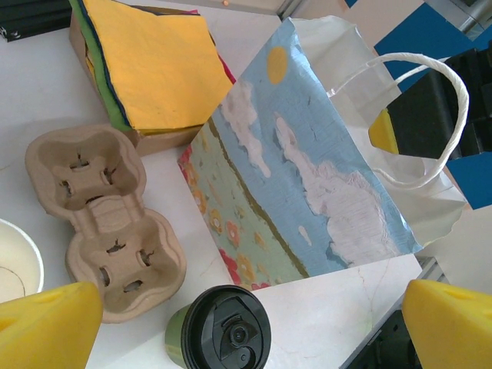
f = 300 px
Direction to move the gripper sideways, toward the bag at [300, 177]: right.
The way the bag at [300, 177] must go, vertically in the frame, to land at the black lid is down.
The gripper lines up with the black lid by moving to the left.
